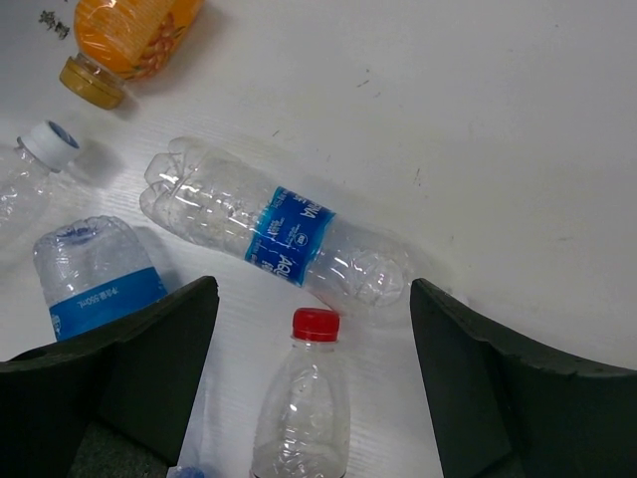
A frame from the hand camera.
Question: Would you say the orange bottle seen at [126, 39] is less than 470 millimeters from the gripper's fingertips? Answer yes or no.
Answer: yes

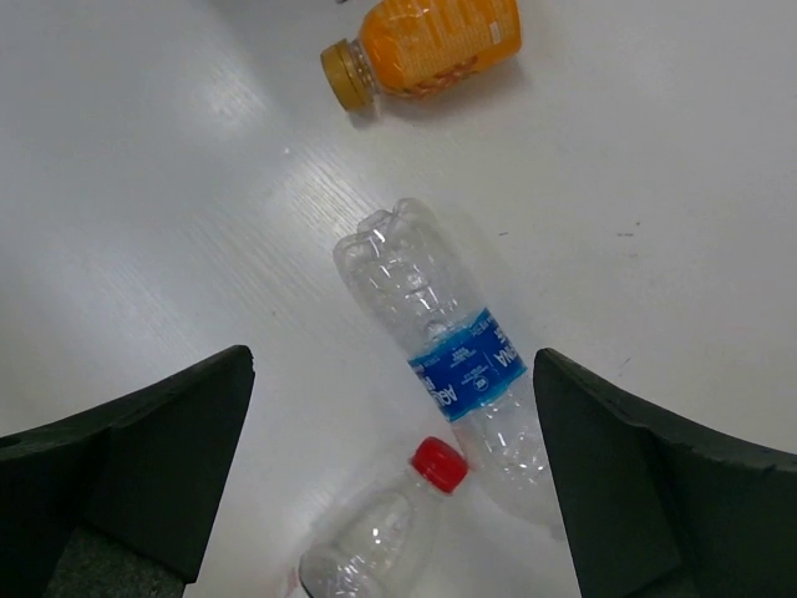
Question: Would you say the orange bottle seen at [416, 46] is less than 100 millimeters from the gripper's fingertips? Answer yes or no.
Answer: no

